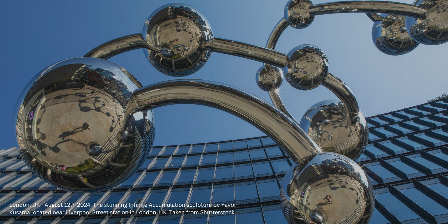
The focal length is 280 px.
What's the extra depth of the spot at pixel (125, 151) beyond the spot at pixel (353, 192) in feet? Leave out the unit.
2.6
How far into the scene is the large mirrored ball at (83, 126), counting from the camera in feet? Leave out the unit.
14.2
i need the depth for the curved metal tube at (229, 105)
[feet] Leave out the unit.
13.3
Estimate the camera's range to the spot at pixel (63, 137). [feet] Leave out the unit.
14.1
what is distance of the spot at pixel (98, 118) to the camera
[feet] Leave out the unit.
14.5
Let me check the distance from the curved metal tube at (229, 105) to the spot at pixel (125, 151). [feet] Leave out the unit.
6.6
